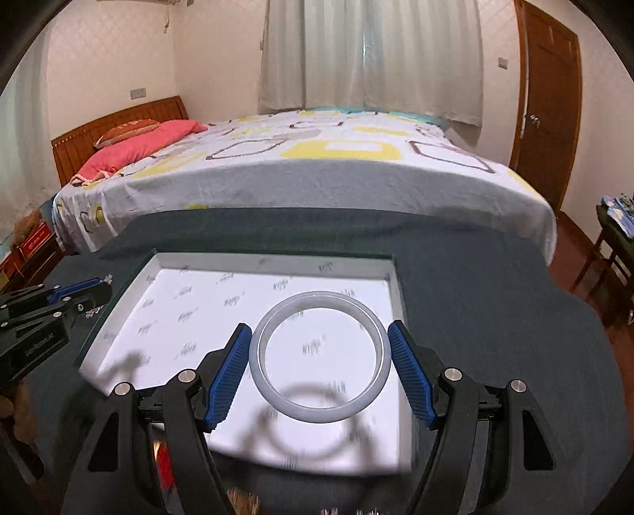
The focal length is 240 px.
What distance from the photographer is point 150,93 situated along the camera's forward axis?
4.083ft

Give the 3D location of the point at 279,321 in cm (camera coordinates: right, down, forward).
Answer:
(-2.1, 2.9, 12.3)

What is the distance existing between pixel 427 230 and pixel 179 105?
7.667 ft

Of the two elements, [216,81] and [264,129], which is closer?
[264,129]

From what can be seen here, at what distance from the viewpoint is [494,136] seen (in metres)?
1.335

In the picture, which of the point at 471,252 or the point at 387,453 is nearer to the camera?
the point at 387,453

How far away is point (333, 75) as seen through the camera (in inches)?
51.24

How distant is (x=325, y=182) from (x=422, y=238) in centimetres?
20.4

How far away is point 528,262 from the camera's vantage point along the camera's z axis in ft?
1.004

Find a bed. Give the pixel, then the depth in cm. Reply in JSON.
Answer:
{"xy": [317, 166], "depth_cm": 43.1}

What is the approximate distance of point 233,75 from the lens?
142.9cm

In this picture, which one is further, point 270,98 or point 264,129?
point 270,98

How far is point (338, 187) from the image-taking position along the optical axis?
17.19 inches

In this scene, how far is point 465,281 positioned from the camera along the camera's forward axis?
277 mm

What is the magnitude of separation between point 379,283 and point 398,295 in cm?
4.9

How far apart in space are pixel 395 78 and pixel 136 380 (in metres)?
1.863

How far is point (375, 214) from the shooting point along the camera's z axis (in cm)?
41.2

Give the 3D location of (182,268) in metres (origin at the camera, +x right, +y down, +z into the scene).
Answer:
(-0.194, 0.004, 0.302)

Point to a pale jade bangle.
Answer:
[317,414]
